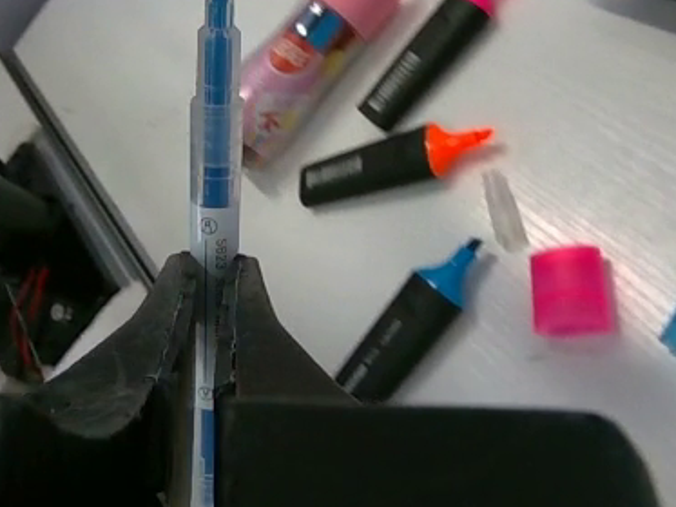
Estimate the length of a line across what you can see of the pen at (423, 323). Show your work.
True span ≈ 2.4 cm
Edge pixels: (394, 301), (441, 337)
Apparent span = √((441 - 394)² + (337 - 301)²) = 59 px
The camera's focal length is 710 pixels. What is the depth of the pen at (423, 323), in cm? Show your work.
Distance = focal length · true span / apparent span = 710 · 2.4 / 59 = 28.9 cm
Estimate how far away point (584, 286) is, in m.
0.256
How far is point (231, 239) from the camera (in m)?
0.137
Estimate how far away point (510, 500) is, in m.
0.031
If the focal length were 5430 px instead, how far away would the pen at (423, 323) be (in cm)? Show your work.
Distance = focal length · true span / apparent span = 5430 · 2.4 / 59 = 220.9 cm
